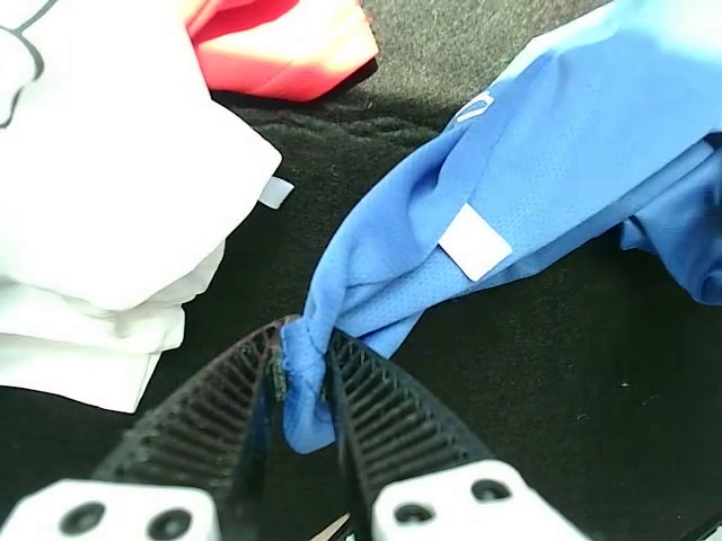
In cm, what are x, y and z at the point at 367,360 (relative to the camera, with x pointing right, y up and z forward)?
(0.4, -2.2, 11.9)

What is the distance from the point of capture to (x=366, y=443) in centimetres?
9.3

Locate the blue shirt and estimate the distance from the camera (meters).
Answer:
(540,158), 0.139 meters

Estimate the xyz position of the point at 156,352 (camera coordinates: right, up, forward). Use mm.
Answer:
(-86, -40, 230)

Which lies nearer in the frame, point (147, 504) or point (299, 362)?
point (147, 504)

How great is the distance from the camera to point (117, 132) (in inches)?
6.54

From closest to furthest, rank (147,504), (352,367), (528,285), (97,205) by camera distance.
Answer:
(147,504)
(352,367)
(97,205)
(528,285)

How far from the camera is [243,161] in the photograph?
18.5 centimetres

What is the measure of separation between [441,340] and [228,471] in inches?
7.20

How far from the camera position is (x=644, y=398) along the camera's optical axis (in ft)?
0.88

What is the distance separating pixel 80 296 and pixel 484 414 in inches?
7.95

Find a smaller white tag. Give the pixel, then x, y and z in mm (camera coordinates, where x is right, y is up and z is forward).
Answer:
[274,193], at (-32, 31, 223)

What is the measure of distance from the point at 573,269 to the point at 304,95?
0.484 feet

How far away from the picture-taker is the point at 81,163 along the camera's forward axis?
16.4 centimetres

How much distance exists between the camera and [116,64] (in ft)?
0.53

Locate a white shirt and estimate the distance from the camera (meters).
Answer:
(100, 169), 0.166 meters

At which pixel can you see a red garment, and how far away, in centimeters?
(288, 45), 18.6 centimeters

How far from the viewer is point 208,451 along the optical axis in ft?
0.29

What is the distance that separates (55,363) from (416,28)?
22.1cm

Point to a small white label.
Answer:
(473, 239)

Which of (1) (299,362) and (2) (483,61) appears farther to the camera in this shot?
(2) (483,61)

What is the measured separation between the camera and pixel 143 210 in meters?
0.17
